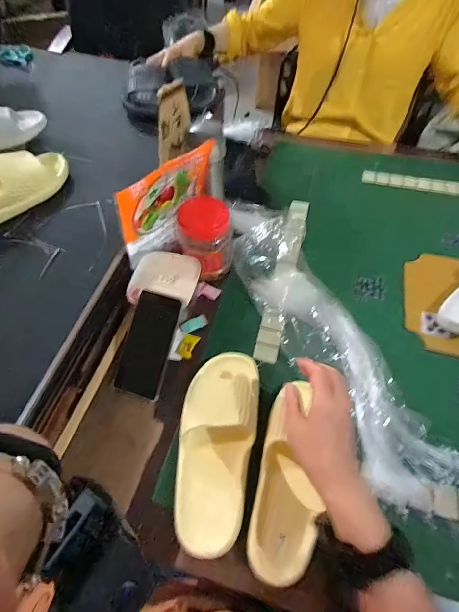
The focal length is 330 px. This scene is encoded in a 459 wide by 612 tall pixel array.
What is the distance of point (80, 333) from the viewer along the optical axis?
1.592 ft

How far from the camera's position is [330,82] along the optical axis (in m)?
0.880

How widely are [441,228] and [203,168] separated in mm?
518

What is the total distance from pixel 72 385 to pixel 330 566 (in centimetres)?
40.9

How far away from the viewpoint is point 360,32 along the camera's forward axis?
2.586 feet

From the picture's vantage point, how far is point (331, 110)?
3.018 feet

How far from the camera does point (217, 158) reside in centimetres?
56.2

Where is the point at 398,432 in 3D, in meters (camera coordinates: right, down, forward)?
(0.246, 0.184, 0.486)

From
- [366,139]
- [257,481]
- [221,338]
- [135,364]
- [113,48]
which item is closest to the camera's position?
[257,481]

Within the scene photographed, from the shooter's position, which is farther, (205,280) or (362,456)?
(205,280)

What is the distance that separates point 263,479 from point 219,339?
0.228 meters

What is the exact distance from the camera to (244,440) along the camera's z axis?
442 millimetres

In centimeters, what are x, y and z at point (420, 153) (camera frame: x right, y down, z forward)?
(57.4, -45.9, 100.3)

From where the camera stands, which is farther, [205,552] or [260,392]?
[260,392]

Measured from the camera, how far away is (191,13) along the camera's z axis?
1.307 meters

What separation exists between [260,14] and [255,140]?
40.0cm

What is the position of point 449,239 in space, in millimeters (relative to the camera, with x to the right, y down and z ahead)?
(454, -138, 688)

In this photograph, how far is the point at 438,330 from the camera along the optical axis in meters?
0.572

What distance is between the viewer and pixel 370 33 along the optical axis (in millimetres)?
785

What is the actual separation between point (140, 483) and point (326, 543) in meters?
0.250

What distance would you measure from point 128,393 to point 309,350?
29.1cm

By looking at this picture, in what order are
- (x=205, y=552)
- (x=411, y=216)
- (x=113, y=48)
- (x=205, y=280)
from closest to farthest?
(x=205, y=552), (x=205, y=280), (x=411, y=216), (x=113, y=48)
